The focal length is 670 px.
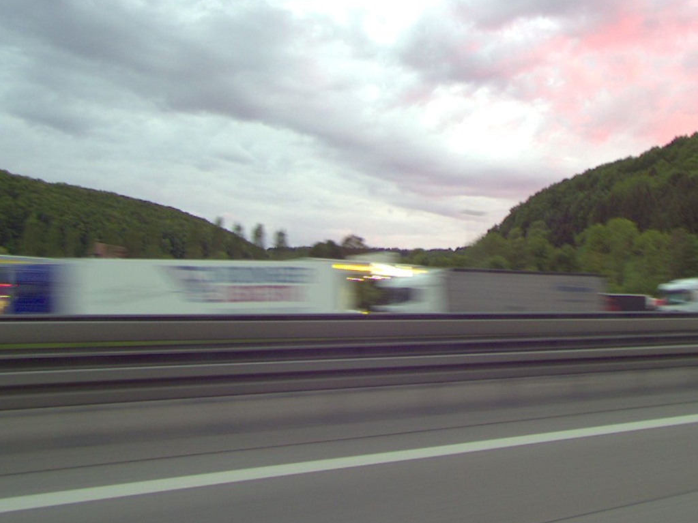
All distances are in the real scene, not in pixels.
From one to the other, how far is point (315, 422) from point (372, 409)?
1.08m

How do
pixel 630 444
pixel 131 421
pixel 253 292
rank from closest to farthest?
pixel 630 444, pixel 131 421, pixel 253 292

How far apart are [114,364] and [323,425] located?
299 centimetres

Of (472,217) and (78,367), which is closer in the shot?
(78,367)

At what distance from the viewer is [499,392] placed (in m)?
10.1

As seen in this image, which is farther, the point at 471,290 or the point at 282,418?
the point at 471,290

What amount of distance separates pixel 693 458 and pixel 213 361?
19.8ft

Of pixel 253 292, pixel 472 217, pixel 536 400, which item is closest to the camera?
pixel 536 400

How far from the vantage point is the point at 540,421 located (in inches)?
312

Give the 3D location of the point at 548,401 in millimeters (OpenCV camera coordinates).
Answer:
(2771, 1870, 9119)

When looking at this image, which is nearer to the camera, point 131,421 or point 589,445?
point 589,445

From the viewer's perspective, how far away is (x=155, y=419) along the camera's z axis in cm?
805

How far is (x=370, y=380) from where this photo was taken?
296 inches

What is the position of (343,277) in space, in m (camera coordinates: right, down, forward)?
(-0.26, 0.84, 36.44)

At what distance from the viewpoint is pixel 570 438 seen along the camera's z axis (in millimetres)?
7087

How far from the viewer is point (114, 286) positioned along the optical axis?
31409mm

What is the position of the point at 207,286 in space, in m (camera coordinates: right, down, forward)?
(-6.83, 1.18, 33.22)

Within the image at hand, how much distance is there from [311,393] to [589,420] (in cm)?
358

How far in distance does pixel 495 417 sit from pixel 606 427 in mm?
1316

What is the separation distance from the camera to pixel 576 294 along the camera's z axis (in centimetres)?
4400

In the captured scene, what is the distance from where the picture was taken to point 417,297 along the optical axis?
38077mm

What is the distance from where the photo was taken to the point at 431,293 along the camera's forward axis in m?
38.7

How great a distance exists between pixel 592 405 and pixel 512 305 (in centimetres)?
3289
